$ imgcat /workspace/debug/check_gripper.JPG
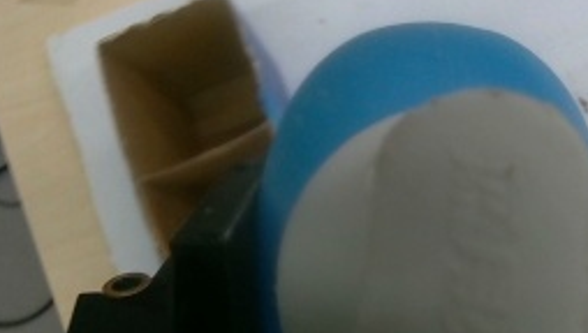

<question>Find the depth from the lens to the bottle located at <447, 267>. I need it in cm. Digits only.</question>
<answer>5.9</answer>
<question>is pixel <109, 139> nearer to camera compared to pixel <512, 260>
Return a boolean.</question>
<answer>False</answer>
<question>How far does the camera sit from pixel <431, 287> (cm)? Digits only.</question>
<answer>5.9</answer>
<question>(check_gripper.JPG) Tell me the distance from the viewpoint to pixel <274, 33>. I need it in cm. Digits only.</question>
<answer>51.1</answer>
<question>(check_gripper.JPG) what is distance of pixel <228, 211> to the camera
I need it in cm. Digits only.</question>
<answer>8.6</answer>
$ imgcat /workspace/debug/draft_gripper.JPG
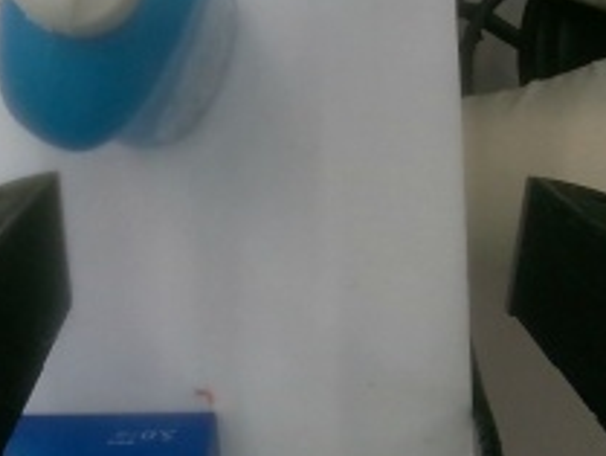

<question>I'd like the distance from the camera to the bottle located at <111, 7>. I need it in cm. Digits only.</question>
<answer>14.3</answer>
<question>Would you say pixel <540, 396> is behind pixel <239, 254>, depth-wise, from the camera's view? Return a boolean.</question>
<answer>True</answer>
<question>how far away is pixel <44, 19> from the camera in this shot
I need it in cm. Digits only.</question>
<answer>14.0</answer>
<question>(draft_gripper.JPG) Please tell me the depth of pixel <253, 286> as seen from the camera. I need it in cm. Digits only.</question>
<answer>34.4</answer>
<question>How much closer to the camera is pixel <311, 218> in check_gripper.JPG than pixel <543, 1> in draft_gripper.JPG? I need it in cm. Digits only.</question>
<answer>50.9</answer>
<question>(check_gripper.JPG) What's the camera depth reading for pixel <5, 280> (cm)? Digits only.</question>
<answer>135.2</answer>
